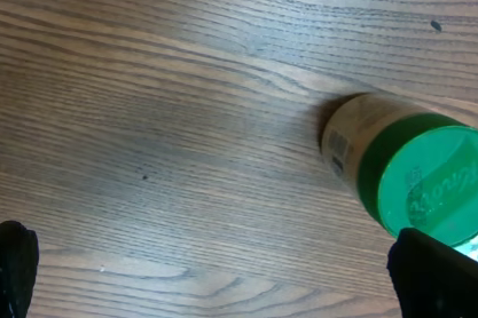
Query: With the camera held level facing south, which way from centre lies the green-lid jar, east or west?
Options: east | west
Result: west
Query: If the image were rotated by four quarter turns, would the green-lid jar sit on the left or right?
Options: left | right
Result: right
